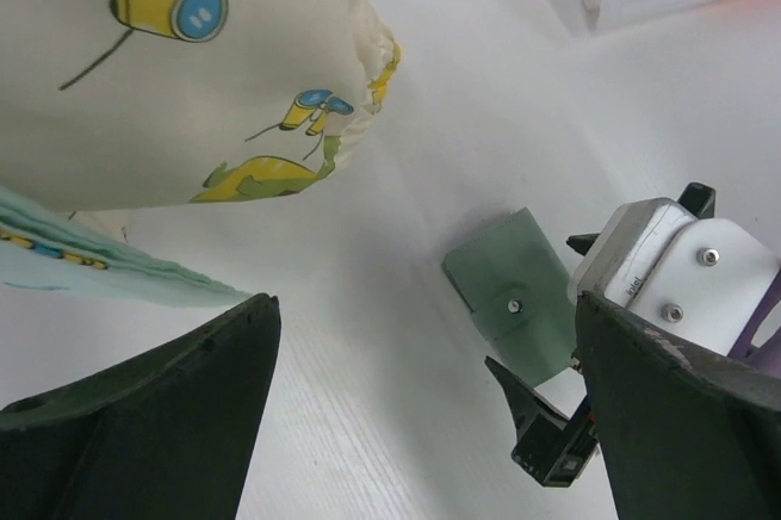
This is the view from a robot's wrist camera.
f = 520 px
Tell me which way, left or right, the TCP should go for the green cover near (503,268). right
How far does the green cover near (503,268) lie from the point of view of this shot? 34.0 cm
